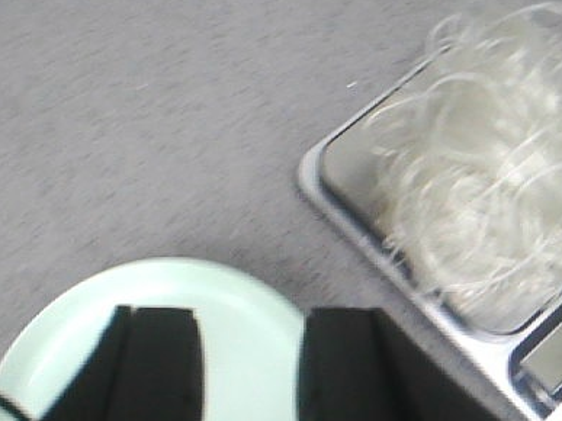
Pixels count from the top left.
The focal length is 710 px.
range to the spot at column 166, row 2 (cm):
49
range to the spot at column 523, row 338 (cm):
38
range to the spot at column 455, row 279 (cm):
35
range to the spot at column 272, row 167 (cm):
44
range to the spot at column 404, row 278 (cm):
39
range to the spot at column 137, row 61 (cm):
47
